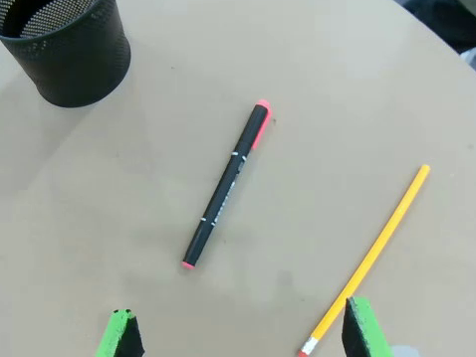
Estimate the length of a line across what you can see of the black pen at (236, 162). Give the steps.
True span ≈ 13.2 cm
Endpoints: (185, 267), (267, 102)
Span in pixels = √((267 - 185)² + (267 - 102)²) = 184 px
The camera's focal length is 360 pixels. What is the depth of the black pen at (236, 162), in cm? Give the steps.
Depth = focal length × true span / span in pixels = 360 × 13.2 / 184 = 25.8 cm
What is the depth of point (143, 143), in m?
0.247
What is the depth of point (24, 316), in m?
0.224
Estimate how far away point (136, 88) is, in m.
0.250
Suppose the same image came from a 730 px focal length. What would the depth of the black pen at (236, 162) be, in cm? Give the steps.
Depth = focal length × true span / span in pixels = 730 × 13.2 / 184 = 52.4 cm
